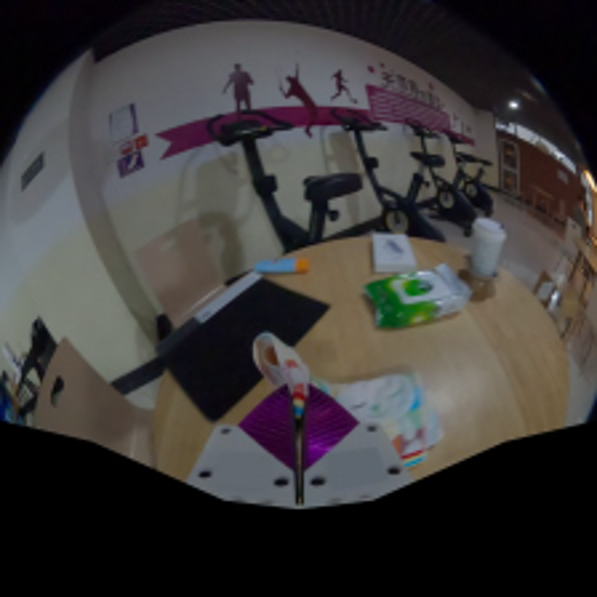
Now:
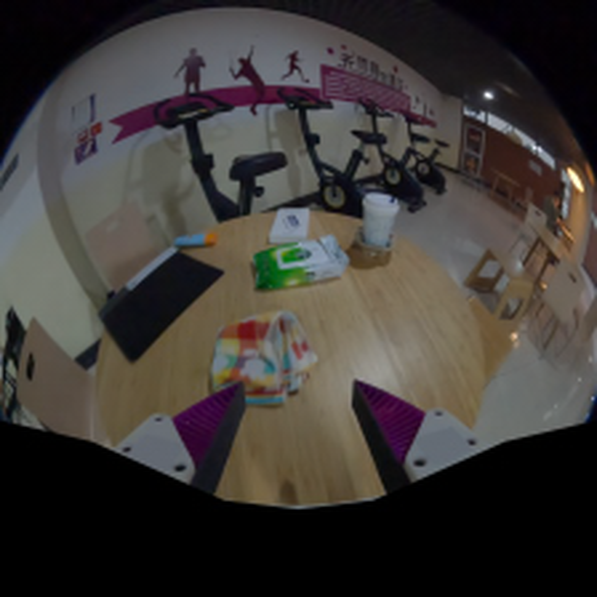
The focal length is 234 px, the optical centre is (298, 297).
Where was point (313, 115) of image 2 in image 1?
[368, 138]
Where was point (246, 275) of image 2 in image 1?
[359, 310]
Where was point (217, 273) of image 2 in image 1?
[321, 306]
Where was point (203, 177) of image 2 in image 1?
[266, 199]
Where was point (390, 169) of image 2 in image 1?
[443, 192]
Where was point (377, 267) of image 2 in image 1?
[487, 299]
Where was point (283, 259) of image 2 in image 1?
[406, 293]
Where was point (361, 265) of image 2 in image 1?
[474, 297]
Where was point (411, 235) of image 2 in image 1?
hidden
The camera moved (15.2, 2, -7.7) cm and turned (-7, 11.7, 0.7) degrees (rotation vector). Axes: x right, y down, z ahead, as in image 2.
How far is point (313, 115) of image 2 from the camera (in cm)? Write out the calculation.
Match in image 1: (368, 138)
Lens distortion: too large to triangulate
Estimated depth ~ 201.9 cm
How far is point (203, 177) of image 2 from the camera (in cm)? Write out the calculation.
Match in image 1: (266, 199)
Lens distortion: too large to triangulate
Estimated depth ~ 130.6 cm
